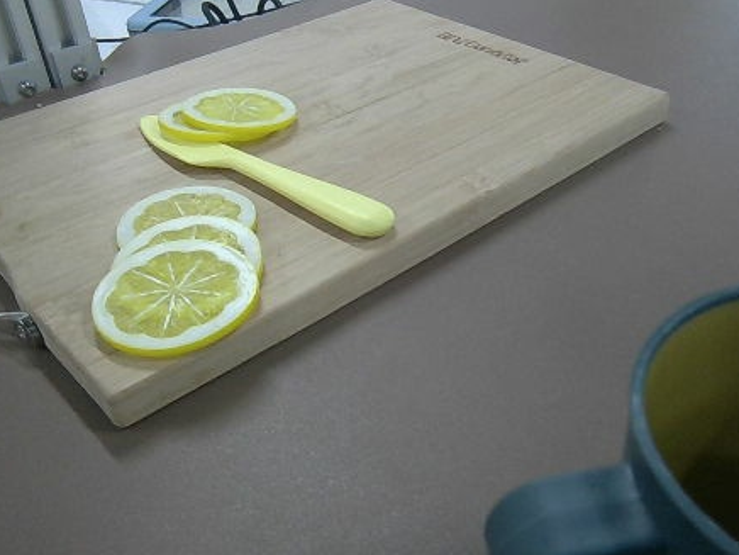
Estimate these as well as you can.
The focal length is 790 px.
<question>What is the distance between the spot at pixel 634,494 and the spot at pixel 466,51, measured point to point?
a) 25 cm
b) 39 cm</question>
<answer>b)</answer>
<question>How far is the spot at pixel 475,345 to the spot at pixel 683,257?
a) 2 cm
b) 22 cm
c) 5 cm
d) 11 cm</question>
<answer>d)</answer>
<question>Range to the spot at pixel 683,257?
a) 5 cm
b) 9 cm
c) 33 cm
d) 17 cm</question>
<answer>c)</answer>
